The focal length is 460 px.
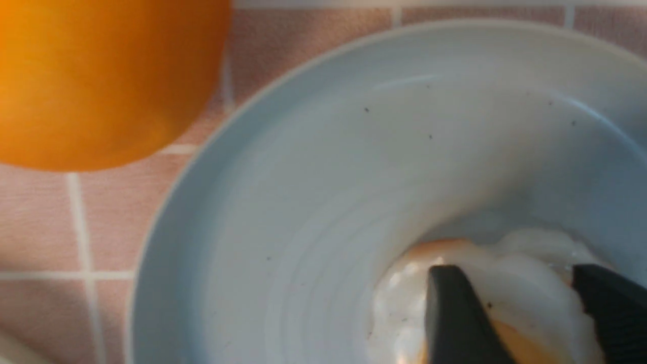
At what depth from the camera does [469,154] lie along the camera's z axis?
134 mm

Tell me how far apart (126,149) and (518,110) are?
3.97 inches

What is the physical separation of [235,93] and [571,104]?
94 millimetres

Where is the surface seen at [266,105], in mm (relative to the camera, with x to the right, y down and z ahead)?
(-15, -20, 122)

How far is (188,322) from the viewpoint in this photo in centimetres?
14.6

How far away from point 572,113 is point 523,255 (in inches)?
1.65

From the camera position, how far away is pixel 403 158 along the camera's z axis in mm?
135

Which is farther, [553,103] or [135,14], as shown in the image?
[553,103]

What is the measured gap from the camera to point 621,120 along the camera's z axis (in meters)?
0.126

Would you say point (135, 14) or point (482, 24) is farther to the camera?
point (482, 24)

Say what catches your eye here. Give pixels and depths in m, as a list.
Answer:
- orange yolk (525, 344): 0.116 m
- pale plate (329, 151): 0.133 m

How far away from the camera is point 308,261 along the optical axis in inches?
5.67

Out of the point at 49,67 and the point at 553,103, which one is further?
the point at 553,103

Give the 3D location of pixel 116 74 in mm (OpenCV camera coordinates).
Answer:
(-38, -20, 85)

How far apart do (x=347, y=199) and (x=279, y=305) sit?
0.135 ft

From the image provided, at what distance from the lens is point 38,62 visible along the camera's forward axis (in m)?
0.080

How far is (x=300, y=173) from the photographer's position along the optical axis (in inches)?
5.33

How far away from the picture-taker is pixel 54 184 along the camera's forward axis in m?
0.143
